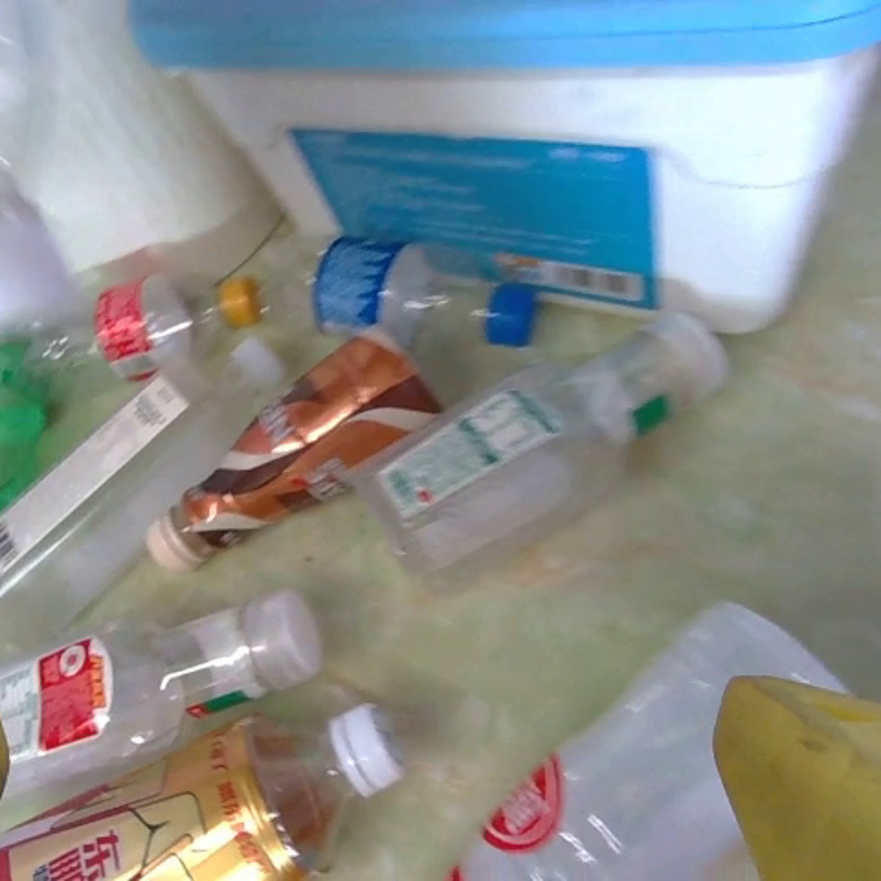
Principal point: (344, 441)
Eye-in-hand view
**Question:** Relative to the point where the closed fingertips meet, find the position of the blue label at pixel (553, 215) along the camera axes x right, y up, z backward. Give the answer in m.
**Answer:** [0.092, 0.138, -0.227]

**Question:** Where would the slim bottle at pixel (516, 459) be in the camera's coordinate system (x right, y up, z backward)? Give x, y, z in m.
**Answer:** [0.068, -0.007, -0.283]

